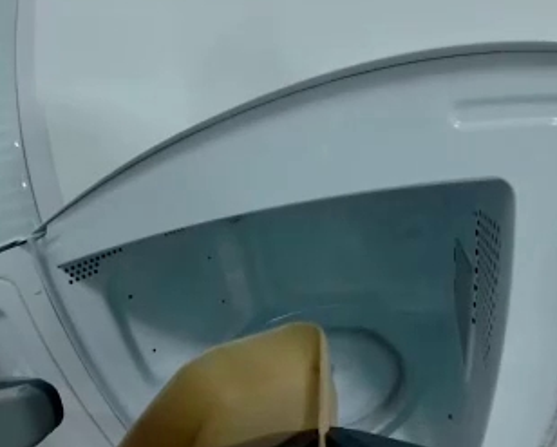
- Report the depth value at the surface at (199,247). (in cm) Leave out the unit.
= 34.2
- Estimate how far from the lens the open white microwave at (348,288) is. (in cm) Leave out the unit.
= 35.0
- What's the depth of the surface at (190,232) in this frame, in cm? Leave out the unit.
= 33.2
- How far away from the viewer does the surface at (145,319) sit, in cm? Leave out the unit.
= 26.5
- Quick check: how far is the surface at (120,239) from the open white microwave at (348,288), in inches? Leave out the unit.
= 11.2
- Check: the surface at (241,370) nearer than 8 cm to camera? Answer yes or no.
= No
